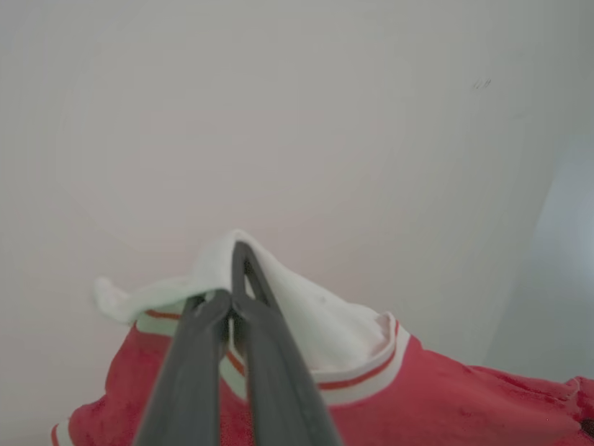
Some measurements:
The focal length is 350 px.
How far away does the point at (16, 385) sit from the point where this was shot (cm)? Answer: 26
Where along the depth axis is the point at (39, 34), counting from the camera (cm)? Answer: 23
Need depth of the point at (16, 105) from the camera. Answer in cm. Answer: 23
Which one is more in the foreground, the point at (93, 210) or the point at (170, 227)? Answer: point at (93, 210)
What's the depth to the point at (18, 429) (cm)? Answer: 27
